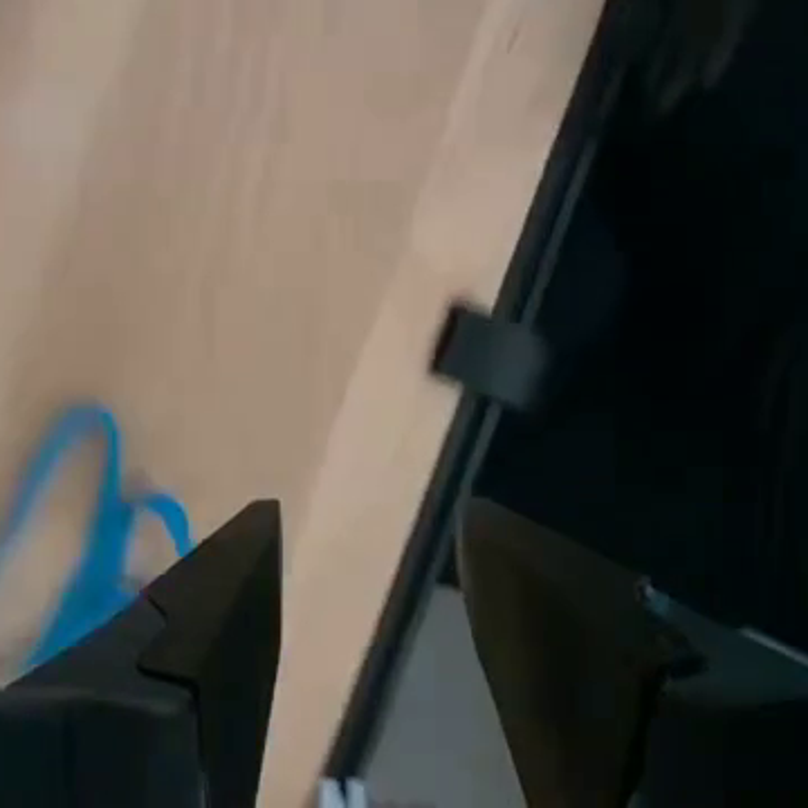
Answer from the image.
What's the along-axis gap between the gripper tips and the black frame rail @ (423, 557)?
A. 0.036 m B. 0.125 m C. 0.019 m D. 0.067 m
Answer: B.
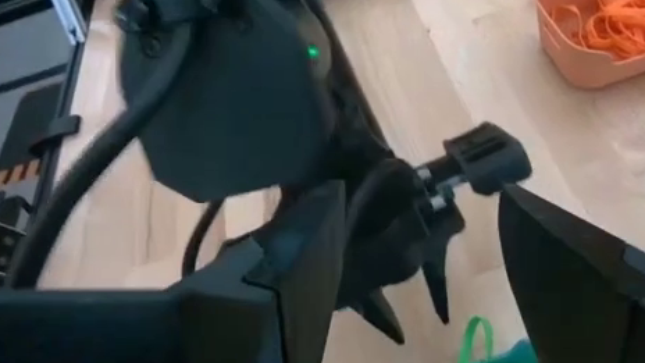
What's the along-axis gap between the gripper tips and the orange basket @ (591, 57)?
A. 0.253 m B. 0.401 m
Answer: A.
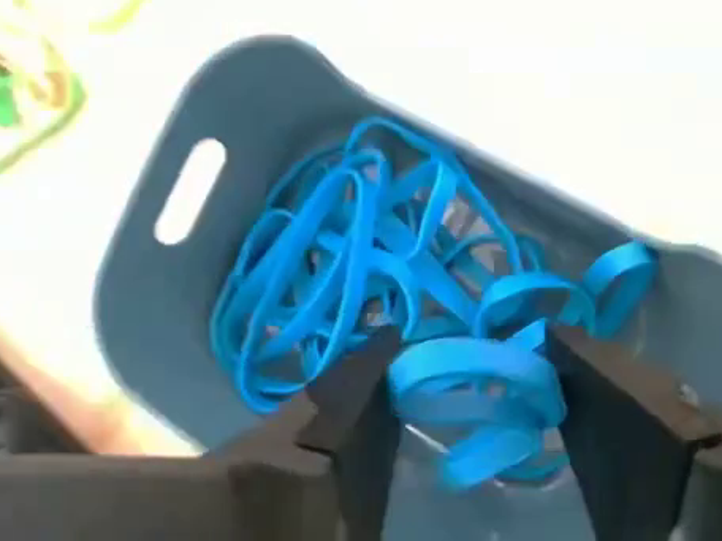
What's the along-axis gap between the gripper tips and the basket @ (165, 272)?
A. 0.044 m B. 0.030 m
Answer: A.
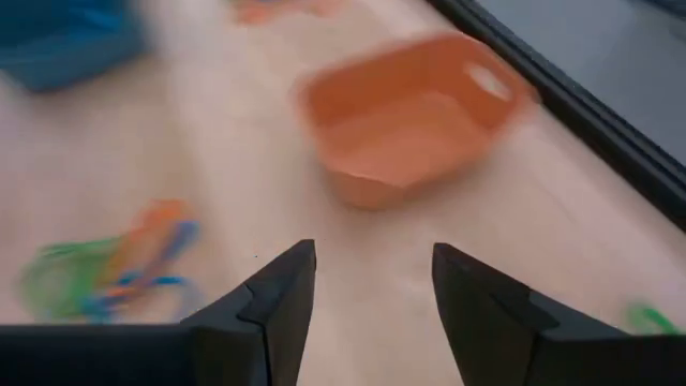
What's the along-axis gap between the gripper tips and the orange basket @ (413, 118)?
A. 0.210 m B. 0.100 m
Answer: A.
